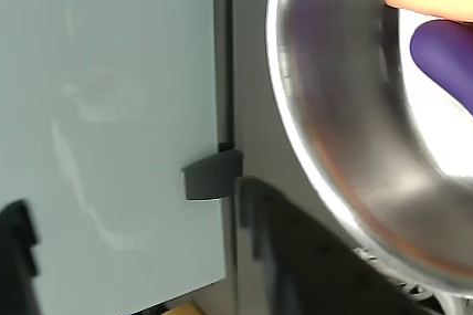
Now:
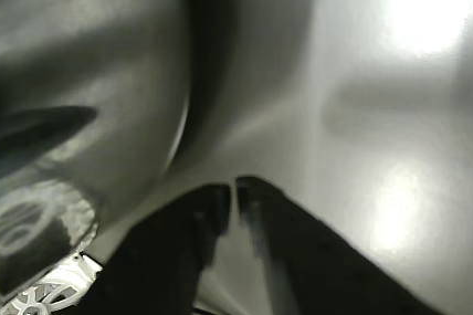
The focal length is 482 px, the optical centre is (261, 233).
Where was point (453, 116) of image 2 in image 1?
out of view
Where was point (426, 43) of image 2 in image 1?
out of view
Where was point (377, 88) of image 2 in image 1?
out of view
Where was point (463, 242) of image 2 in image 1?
out of view
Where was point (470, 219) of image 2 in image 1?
out of view
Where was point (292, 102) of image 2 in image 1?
out of view
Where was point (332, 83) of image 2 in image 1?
out of view
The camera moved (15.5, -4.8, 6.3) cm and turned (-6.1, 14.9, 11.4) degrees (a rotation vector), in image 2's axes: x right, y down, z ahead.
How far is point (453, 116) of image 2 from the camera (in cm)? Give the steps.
In image 1: out of view, so can't triangulate
Depth ≈ 11.5 cm
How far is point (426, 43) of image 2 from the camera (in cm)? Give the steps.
In image 1: out of view, so can't triangulate
Depth ≈ 10.8 cm
